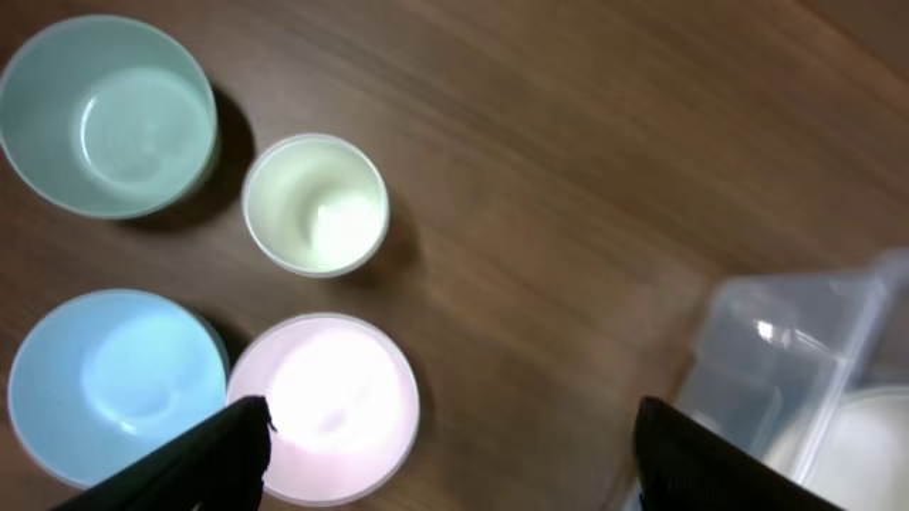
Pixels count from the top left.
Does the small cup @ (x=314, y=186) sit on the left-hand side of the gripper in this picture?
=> yes
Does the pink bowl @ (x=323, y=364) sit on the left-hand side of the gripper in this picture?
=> yes
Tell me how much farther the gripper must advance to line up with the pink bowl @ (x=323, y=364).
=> 19.1 cm ahead.
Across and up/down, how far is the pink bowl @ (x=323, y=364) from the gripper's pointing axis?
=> You'd move 9.5 cm left and 14.2 cm down.
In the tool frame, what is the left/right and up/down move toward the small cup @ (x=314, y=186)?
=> Shift 9.6 cm left and 2.3 cm down.
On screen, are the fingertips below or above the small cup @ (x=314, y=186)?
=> The fingertips appear below the small cup @ (x=314, y=186) in the 2D image.
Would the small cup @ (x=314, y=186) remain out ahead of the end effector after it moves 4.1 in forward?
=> yes
